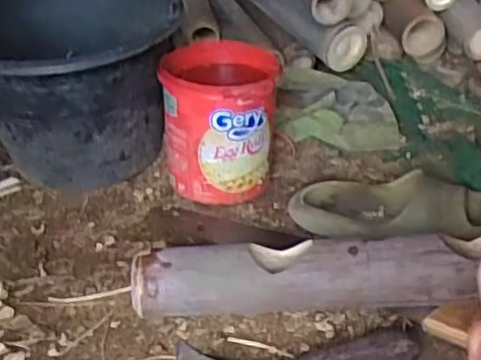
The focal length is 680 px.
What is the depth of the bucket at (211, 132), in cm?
83.7
